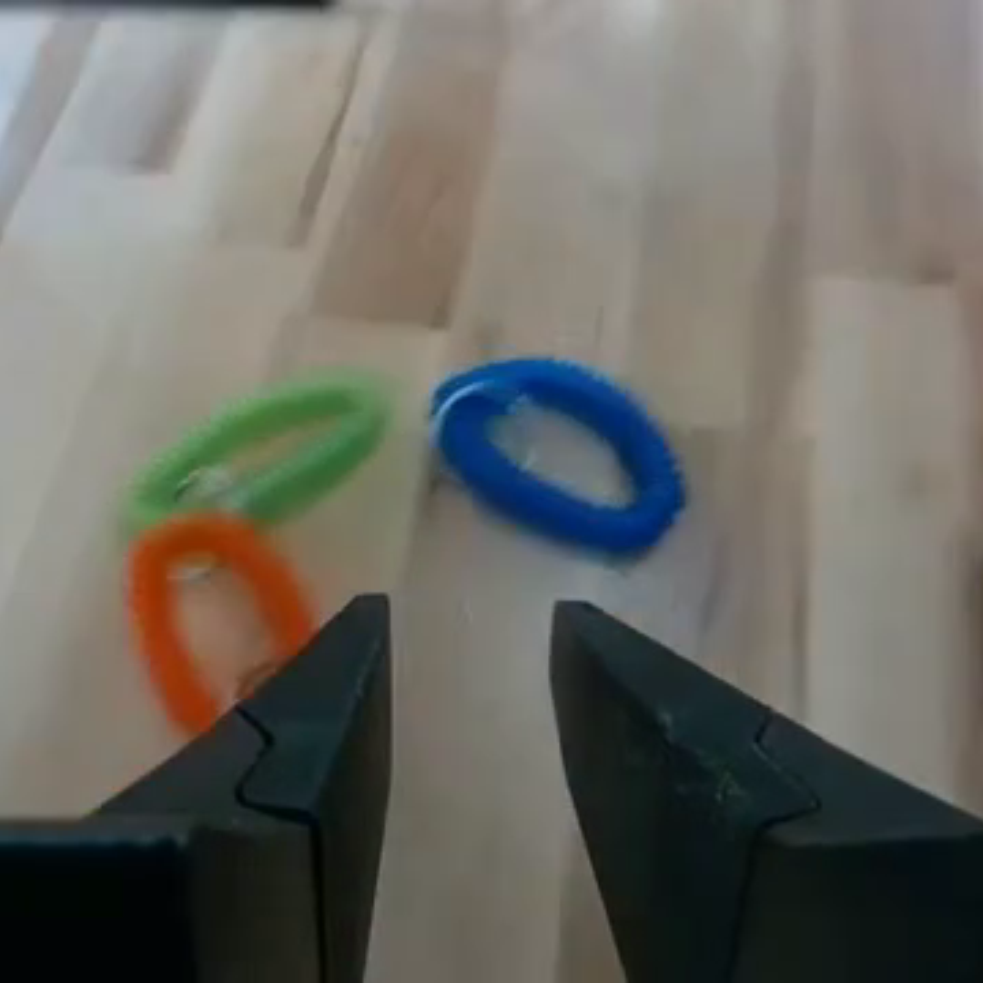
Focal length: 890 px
Counting pixel columns from the left edge, does the orange coil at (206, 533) come before the middle column? Answer: yes
If this photo were flipped vertically, would the orange coil appear on the right or left side of the gripper? Answer: left
